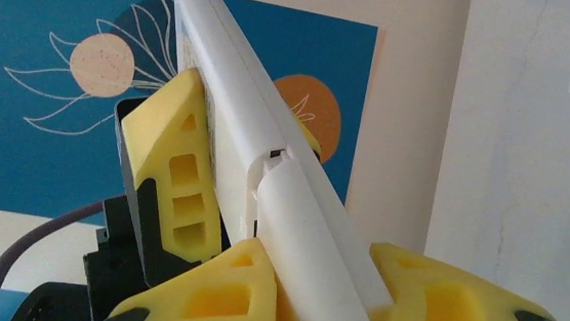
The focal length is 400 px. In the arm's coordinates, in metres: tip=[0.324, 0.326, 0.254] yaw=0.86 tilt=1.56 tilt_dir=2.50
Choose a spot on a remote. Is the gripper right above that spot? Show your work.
Remote: pixel (297, 253)
Going straight down, the gripper lands: right of the image
Gap right in the image ≈ 0.020 m, ignoring height (the point only appears left of the landing spot because of the viewpoint)
Gap up in the image ≈ -0.016 m
Image right, in the arm's axes = (cos(yaw), sin(yaw)) = (cos(0.86), sin(0.86)) = (0.652, 0.758)
Image up, in the arm's axes = (-sin(yaw), cos(yaw)) = (-0.758, 0.652)
Move = gap right · image right + gap up · image up = 0.020 · (0.652, 0.758) + (-0.016) · (-0.758, 0.652) = (0.025, 0.005) m
Target = tip + move = (0.324, 0.326) + (0.025, 0.005) = (0.349, 0.331) m
Length of the move = √(0.025² + 0.005²) = 0.025 m
Lined up (within 0.02 m)? 0.025 ≥ 0.02, so no
